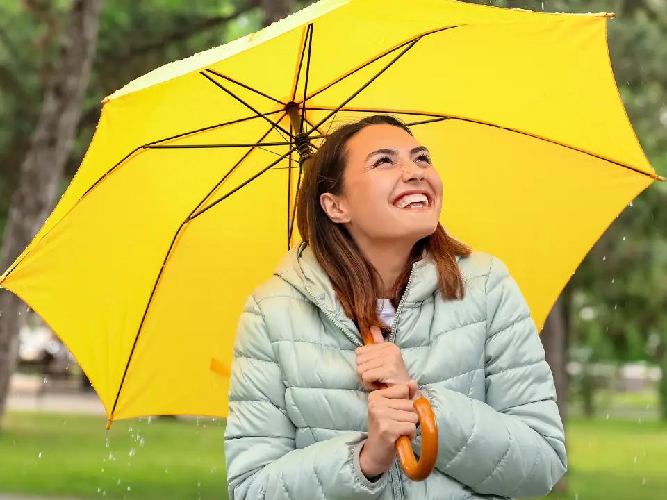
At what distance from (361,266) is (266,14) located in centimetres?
756

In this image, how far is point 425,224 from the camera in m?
3.05

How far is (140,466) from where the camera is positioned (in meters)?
17.6

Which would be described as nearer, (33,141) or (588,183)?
(588,183)

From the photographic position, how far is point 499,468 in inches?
111

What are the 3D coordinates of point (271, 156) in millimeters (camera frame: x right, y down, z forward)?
(-209, -315, 4132)

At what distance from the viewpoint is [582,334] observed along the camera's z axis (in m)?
35.7

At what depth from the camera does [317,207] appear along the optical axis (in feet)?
10.8

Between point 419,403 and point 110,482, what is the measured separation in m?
13.4

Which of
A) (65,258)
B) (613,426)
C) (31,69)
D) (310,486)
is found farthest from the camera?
(613,426)

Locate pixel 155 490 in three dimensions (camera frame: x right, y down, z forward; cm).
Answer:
(-213, 288, 1471)

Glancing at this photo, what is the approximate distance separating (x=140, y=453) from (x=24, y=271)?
16.3 metres

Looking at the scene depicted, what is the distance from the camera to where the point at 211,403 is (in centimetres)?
412

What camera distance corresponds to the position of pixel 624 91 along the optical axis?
754 inches

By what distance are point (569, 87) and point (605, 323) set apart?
2657cm

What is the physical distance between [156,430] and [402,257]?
22.3m

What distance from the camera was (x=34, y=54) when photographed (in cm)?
1772

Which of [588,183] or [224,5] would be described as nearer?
[588,183]

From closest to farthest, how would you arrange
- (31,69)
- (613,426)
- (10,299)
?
1. (10,299)
2. (31,69)
3. (613,426)

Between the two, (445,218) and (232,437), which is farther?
(445,218)

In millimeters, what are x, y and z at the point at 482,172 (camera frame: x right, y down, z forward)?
(506, -263, 4148)

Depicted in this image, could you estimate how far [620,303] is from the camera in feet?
83.8

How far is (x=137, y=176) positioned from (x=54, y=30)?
12846 millimetres
